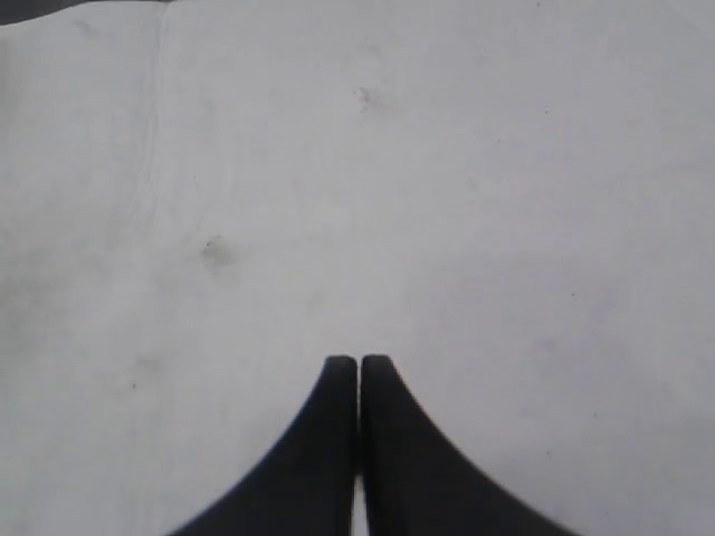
A string stretched from pixel (153, 458) to pixel (626, 506) would measure 7 in.
Between pixel (552, 169) and pixel (282, 423), the greater distance from the camera belongs to pixel (552, 169).
From the viewpoint of this photo, pixel (631, 455) is 8 in away.
The range from the camera to pixel (153, 458) is 8 in.
Looking through the camera, pixel (626, 506) is about 8 in away.
A string stretched from pixel (67, 490) to pixel (282, 423) would measure 3 in.
The actual distance between pixel (552, 169) and pixel (694, 396) is close to 5 in.
In camera coordinates, pixel (67, 490) has a depth of 8 in.
